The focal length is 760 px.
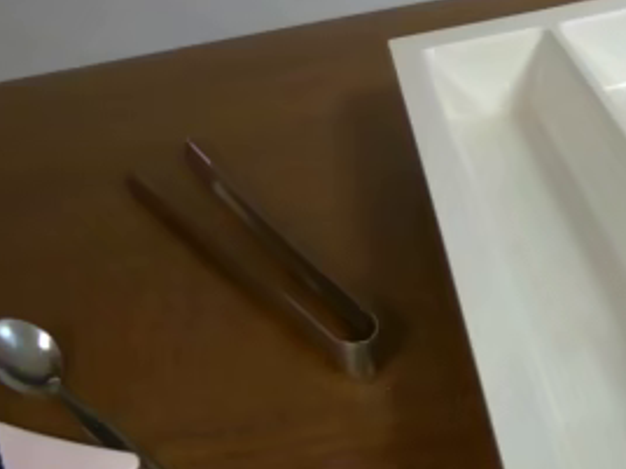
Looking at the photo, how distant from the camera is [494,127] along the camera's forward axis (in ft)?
1.42

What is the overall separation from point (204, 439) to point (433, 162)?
15.4cm

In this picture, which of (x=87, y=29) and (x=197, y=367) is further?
(x=87, y=29)

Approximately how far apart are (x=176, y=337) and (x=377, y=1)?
34.7 cm

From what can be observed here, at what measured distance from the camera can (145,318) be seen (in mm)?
376

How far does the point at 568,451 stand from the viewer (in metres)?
0.27

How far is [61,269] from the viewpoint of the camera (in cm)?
42.2

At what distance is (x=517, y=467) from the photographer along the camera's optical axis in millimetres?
218

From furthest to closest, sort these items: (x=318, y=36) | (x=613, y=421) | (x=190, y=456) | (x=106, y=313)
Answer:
(x=318, y=36) → (x=106, y=313) → (x=190, y=456) → (x=613, y=421)

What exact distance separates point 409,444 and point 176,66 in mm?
397

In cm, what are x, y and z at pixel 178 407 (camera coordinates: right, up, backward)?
(-5.6, -7.2, -32.9)

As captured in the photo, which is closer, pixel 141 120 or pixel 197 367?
pixel 197 367

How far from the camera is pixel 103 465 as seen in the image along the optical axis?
1.014ft

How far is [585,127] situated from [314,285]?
15.6cm

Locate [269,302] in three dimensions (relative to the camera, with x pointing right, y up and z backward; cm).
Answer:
(-2.0, -3.1, -36.5)

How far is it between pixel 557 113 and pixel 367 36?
0.20m

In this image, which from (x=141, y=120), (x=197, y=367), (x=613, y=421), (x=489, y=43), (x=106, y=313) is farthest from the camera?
(x=141, y=120)

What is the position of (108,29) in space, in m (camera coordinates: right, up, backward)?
(-0.163, 0.166, -0.609)

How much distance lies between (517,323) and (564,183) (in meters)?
0.15

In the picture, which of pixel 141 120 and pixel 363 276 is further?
pixel 141 120

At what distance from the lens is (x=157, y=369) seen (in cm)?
34.9

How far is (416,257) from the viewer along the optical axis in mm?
365

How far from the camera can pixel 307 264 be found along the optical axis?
0.38 metres
